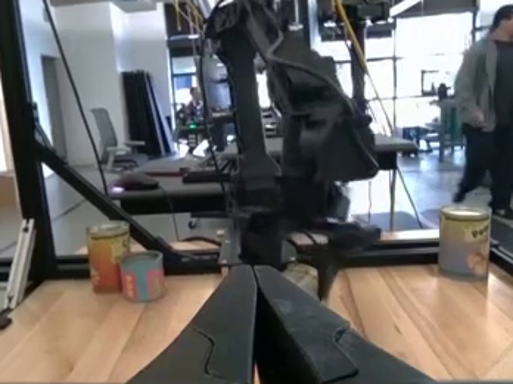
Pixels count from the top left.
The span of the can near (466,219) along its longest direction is 10.2 cm.
